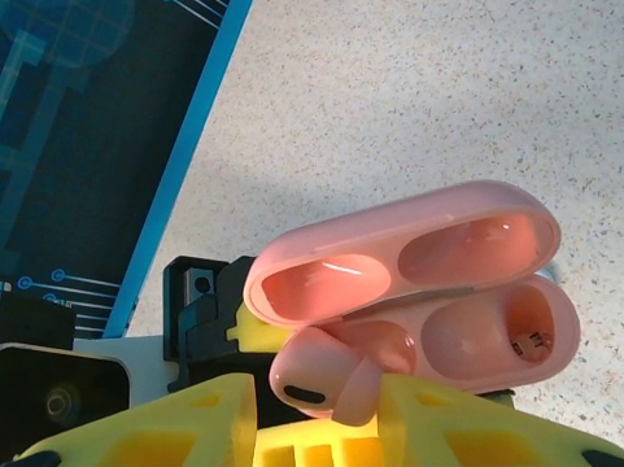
**Question:** If I'm looking through this camera, how far away is the held salmon-pink earbud at pixel [326, 370]?
**Answer:** 4.1 inches

**Question:** Check whether the distance from the camera to the salmon-pink pebble-shaped plastic charging case at pixel [475, 334] is below 7 inches.
**Answer:** yes

**Question:** Compute the depth of point [448, 406] in camera coordinates.
**Answer:** 3.0 inches

**Question:** How far does the camera sit from point [295, 217]?
**Answer:** 22.0 inches

**Question:** Point [17, 205] is how far from the camera?
**Answer:** 25.7 inches

